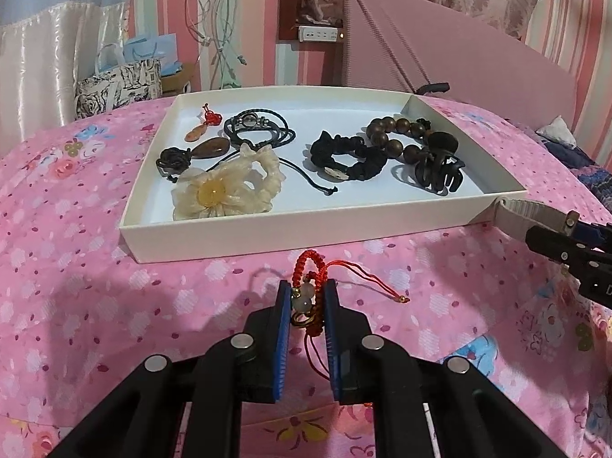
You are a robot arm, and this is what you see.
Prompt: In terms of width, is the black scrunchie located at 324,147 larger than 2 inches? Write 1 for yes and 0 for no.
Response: 1

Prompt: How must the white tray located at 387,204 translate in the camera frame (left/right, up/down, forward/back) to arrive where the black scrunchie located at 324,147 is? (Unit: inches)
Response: left: 1.3 inches, up: 2.3 inches and forward: 3.2 inches

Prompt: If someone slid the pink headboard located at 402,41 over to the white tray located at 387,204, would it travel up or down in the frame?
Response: down

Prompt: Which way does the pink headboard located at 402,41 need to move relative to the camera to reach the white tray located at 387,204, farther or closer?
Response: closer

